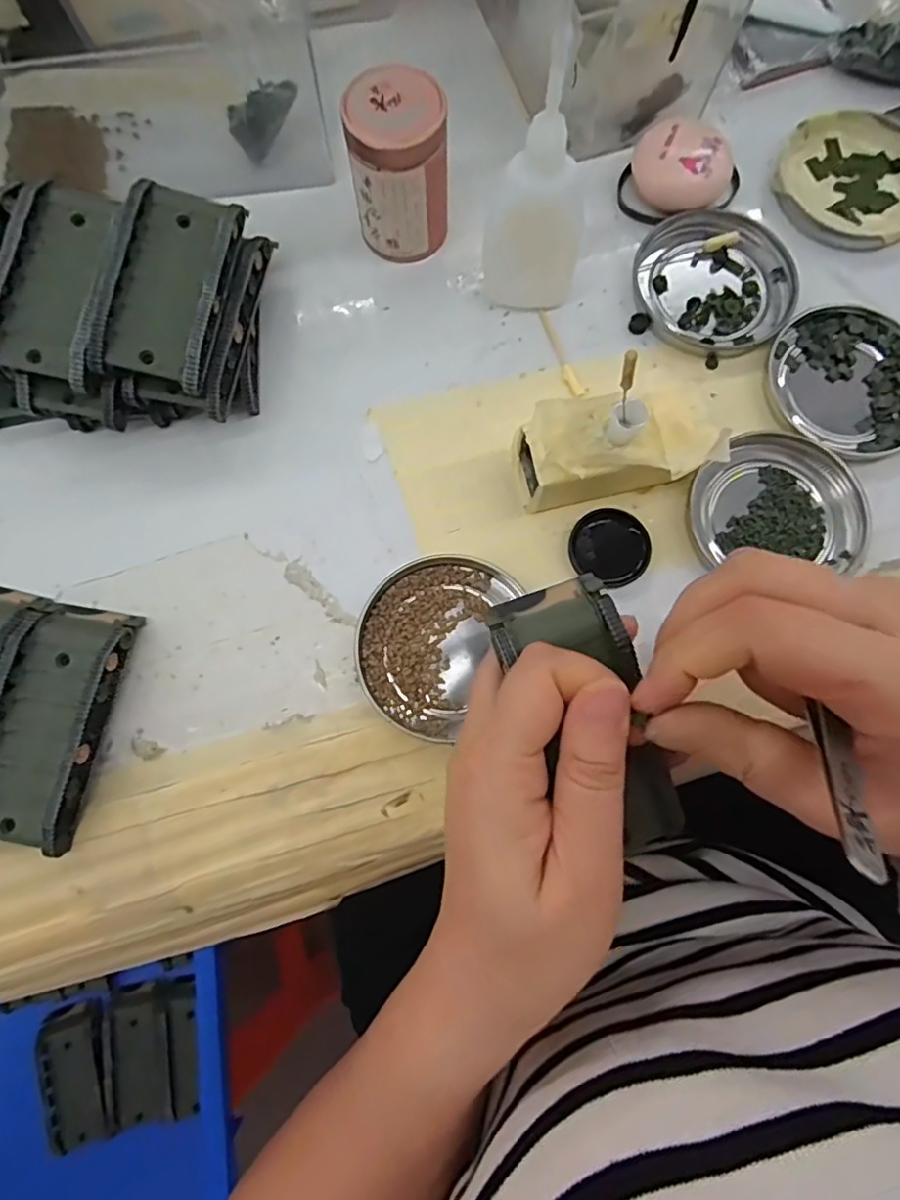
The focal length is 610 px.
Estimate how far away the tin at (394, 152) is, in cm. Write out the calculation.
Edge pixels: (393, 64), (395, 263)
Physical size ≈ 9.3 cm
Apparent size = √((395 - 393)² + (263 - 64)²) = 199 px
Depth = focal length · physical size / apparent size = 610 · 9.3 / 199 = 28.5 cm
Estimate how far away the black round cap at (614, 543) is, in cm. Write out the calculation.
Edge pixels: (568, 548), (652, 548)
Physical size ≈ 3.8 cm
Apparent size = 652 - 568 = 84 px
Depth = focal length · physical size / apparent size = 610 · 3.8 / 84 = 27.6 cm
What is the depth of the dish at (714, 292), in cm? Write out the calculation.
Edge pixels: (633, 284), (798, 284)
Physical size ≈ 8.3 cm
Apparent size = 798 - 633 = 165 px
Depth = focal length · physical size / apparent size = 610 · 8.3 / 165 = 30.7 cm
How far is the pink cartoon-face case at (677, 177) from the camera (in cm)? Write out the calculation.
Edge pixels: (619, 181), (738, 181)
Physical size ≈ 6.1 cm
Apparent size = 738 - 619 = 119 px
Depth = focal length · physical size / apparent size = 610 · 6.1 / 119 = 31.3 cm
